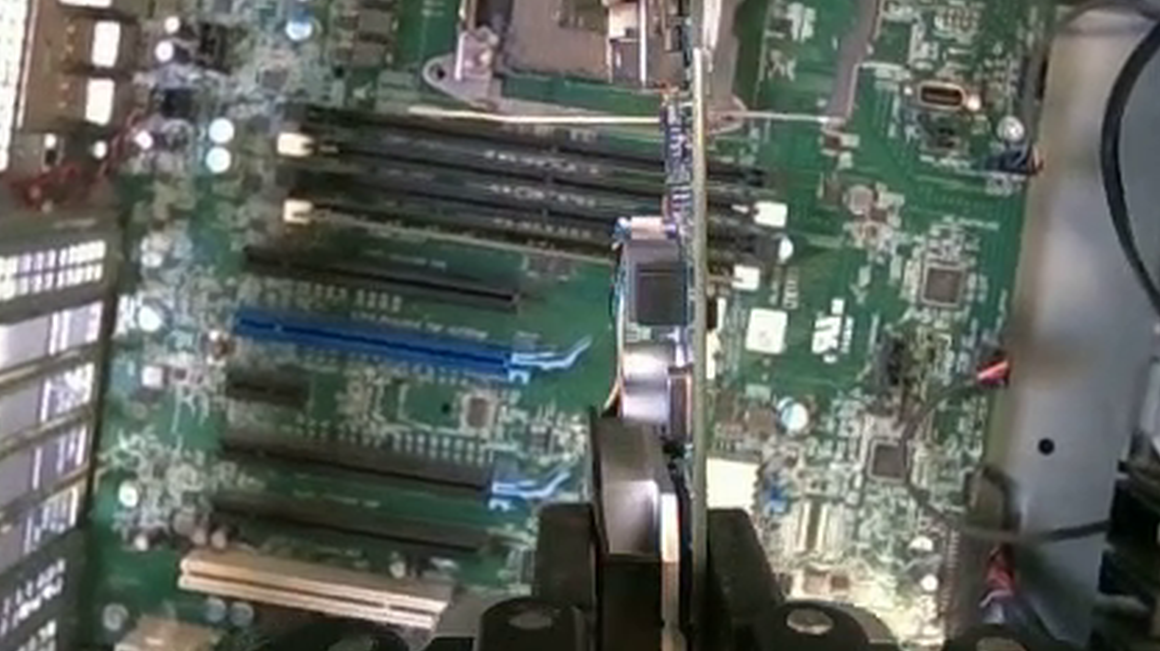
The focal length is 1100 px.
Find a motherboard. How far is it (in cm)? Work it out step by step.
Pixel: (393, 151)
Edges: (122, 152), (1018, 225)
Size in the image = sqrt((1018 - 122)**2 + (225 - 152)**2) = 899 px
True size ~ 28.6 cm
Depth = focal length * true size / size in the image = 1100 * 28.6 / 899 = 35.0 cm
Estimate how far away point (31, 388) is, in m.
0.314
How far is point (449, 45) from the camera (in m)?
0.348
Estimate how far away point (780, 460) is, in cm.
34.7
